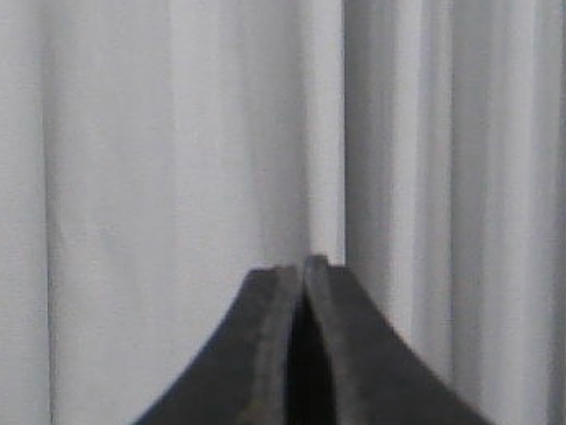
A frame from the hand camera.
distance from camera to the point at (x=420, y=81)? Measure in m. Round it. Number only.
0.68
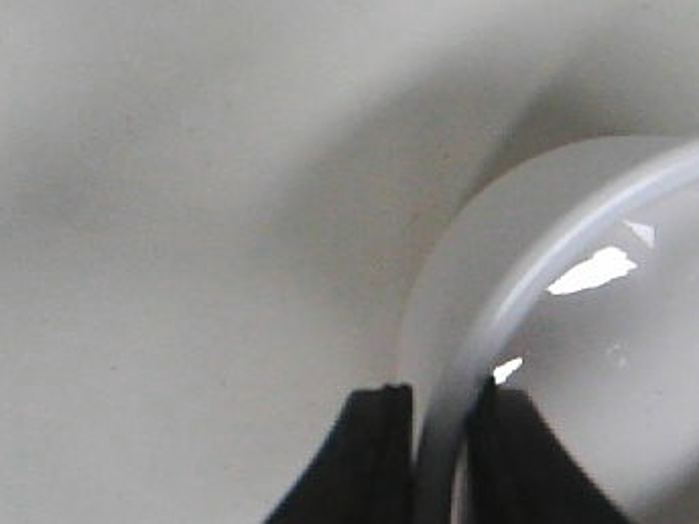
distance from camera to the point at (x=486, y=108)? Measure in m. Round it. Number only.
0.20
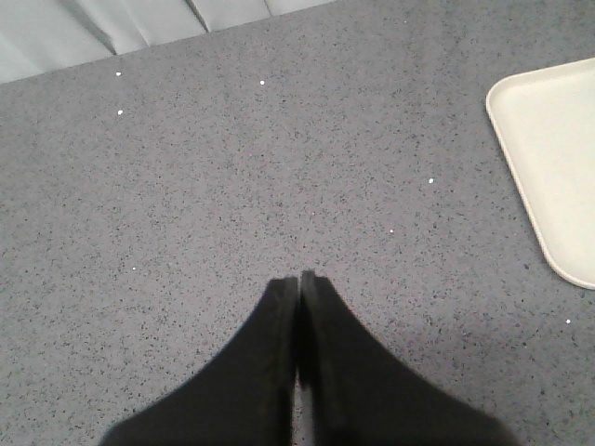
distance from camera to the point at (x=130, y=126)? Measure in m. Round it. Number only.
0.56
